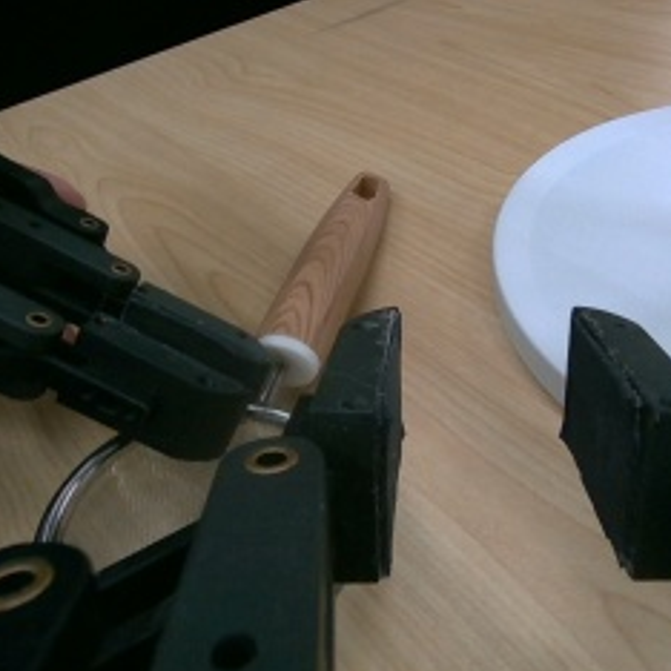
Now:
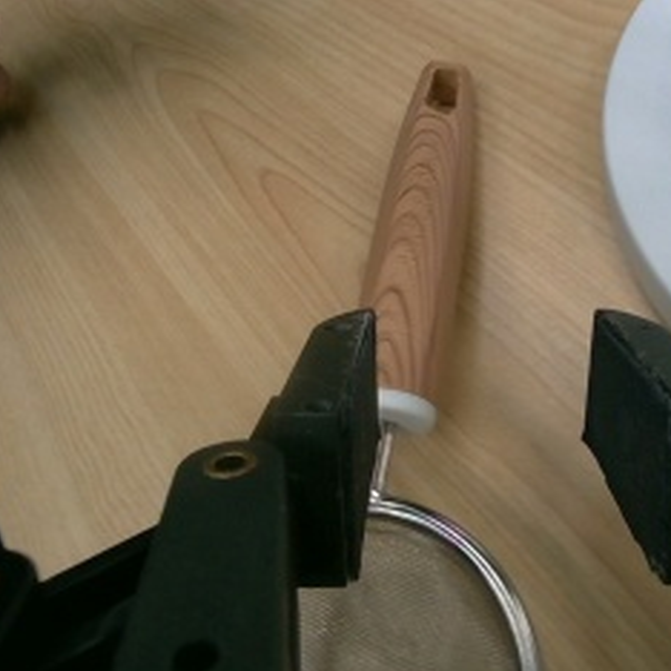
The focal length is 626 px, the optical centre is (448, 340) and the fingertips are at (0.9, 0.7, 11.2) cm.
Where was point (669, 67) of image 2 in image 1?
[539, 211]
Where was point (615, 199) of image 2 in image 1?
[498, 288]
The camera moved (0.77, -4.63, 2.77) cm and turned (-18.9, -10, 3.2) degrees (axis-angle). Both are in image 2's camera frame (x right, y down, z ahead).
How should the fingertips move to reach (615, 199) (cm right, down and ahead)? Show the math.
In image 1: (498, 288)
Lens distortion: small
Corrected for the turn = (498, 288) rotated by (18.9, 10, -3.2) degrees = (612, 54)
Disparity in y = 54 - 199 = -145 px
Pixels from centre = 54 - 340 = -286 px
Depth = (focal length * move down - pixels from centre * move ahead) / disparity = (626 * (-4.63) - (-286) * 2.77) / (-145) = (-2898.38 - (-792.22)) / (-145) = -2106.16 / (-145) = 14.5 cm
Right of the camera = (x - centre x) * depth / focal length = (615 - 448) * 14.5 / 626 = 3.9 cm
Down from the camera = (y - centre y) * depth / focal length = (199 - 340) * 14.5 / 626 = -3.3 cm
From the fingertips = (right, down, depth) - fingertips = (3.9, -3.3, 14.5) - (0.9, 0.7, 11.2) = (3.0, -4.0, 3.3) cm
Would the fingertips close on that exact spot? no
